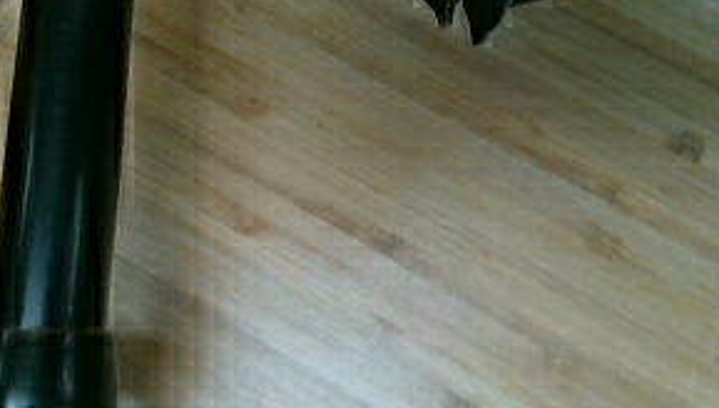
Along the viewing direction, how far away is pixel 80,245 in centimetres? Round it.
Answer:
14
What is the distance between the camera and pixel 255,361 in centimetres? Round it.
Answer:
21
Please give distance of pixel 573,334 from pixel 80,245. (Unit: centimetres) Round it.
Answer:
13
